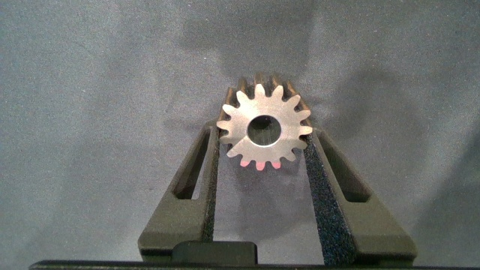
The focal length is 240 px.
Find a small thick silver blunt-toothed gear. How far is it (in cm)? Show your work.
Position in the image: (265, 130)
Endpoints: (222, 108), (299, 136)
Size in pixels = √((299 − 222)² + (136 − 108)²) = 82 px
True size ≈ 3.8 cm
Depth = focal length × true size ÷ size in pixels = 240 × 3.8 ÷ 82 = 11.1 cm
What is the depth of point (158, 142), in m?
0.137
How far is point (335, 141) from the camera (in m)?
0.134
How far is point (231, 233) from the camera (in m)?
0.168
